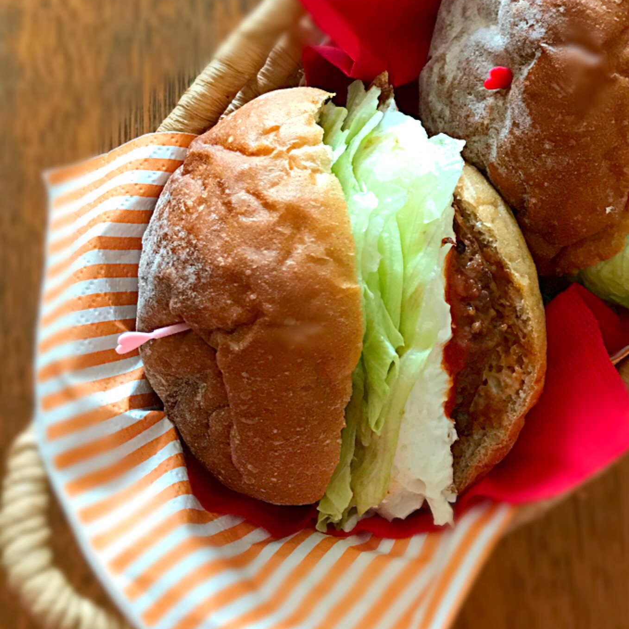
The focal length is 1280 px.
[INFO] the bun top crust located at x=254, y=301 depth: 30.3 centimetres
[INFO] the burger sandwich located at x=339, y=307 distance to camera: 30.4 centimetres
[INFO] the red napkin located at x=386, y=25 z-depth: 37.3 centimetres
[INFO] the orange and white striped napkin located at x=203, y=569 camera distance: 30.3 centimetres
